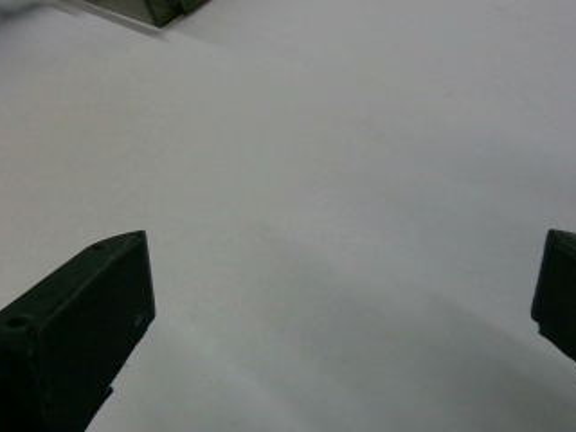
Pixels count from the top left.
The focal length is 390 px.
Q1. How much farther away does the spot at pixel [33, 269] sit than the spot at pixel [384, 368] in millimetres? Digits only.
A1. 52

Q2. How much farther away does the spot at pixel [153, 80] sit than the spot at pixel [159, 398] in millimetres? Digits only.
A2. 108

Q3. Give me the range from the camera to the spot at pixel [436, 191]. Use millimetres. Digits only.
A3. 150

